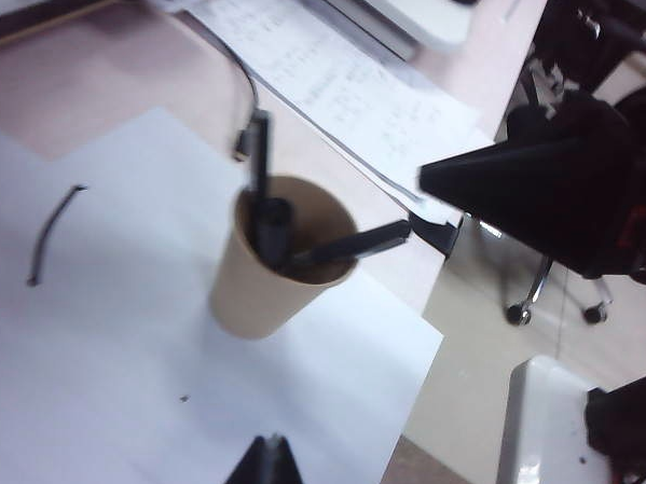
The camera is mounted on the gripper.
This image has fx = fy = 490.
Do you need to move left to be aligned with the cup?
yes
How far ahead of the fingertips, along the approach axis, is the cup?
15.7 centimetres
